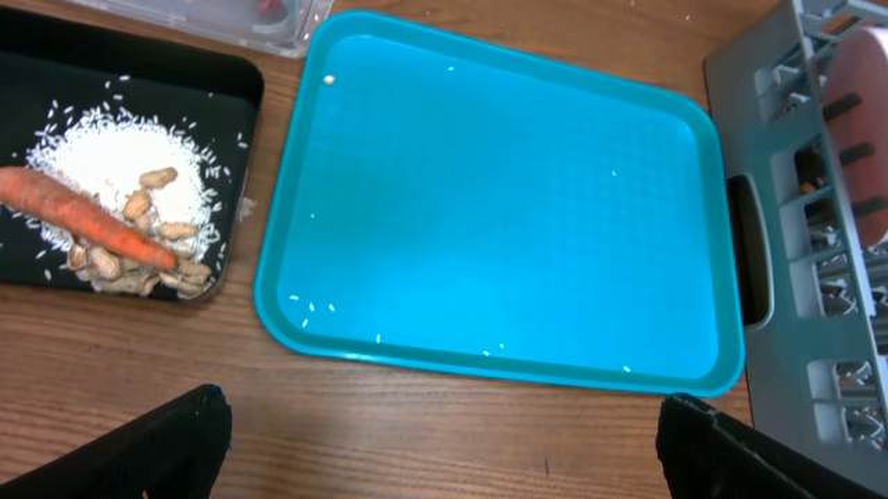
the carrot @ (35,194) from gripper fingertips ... 0.317 m
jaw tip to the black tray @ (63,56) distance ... 0.404 m
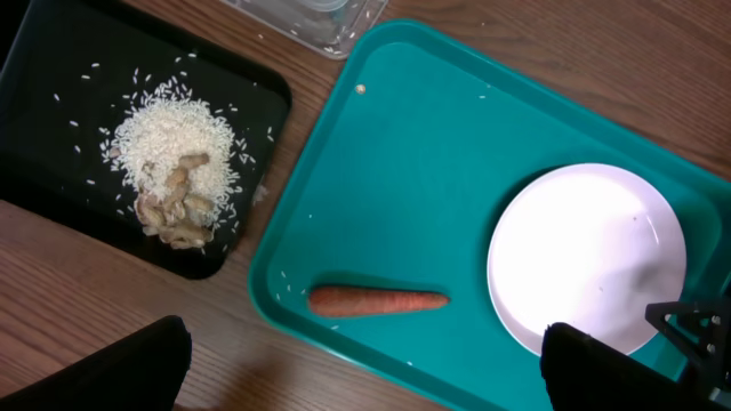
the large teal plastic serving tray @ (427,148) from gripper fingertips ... 0.270 m
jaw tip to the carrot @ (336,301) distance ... 0.240 m
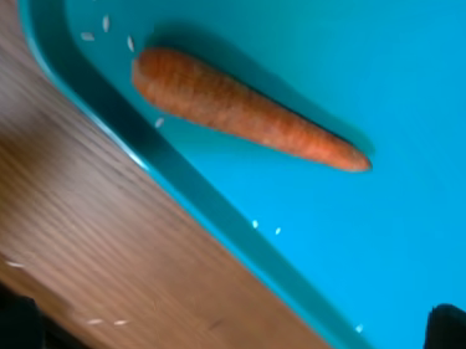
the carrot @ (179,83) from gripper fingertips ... 0.114 m
